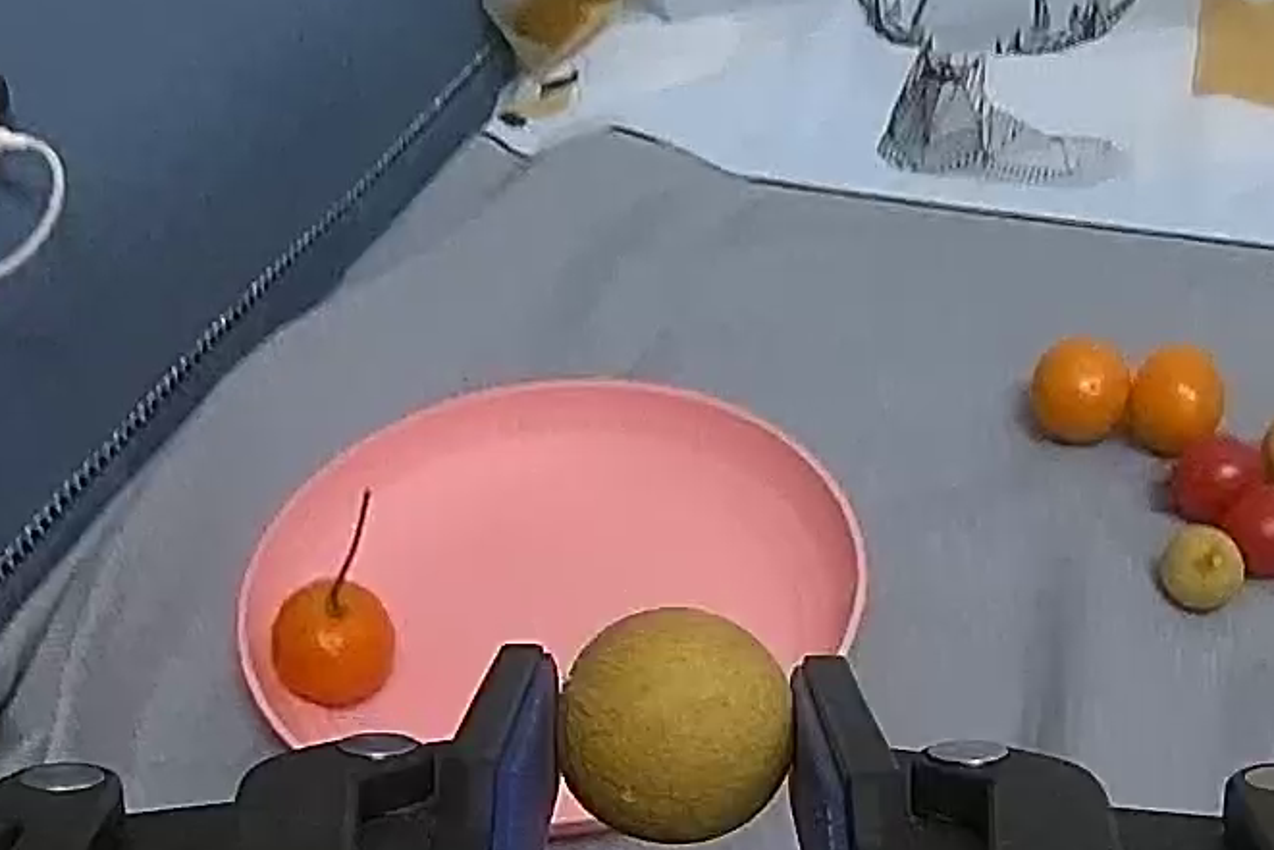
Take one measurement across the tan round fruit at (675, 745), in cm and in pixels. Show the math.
Physical size ≈ 2.2 cm
Edge pixels: (675, 608), (675, 845)
Size in pixels = 845 − 608 = 237 px
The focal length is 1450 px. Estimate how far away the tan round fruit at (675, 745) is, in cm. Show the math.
Distance from the camera = focal length × physical size / size in pixels = 1450 × 2.2 / 237 = 13.5 cm
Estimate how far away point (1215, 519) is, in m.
0.47
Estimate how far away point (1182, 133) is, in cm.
68.3
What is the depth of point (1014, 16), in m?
0.74
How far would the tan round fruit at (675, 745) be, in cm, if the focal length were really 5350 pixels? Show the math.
Distance from the camera = focal length × physical size / size in pixels = 5350 × 2.2 / 237 = 49.7 cm
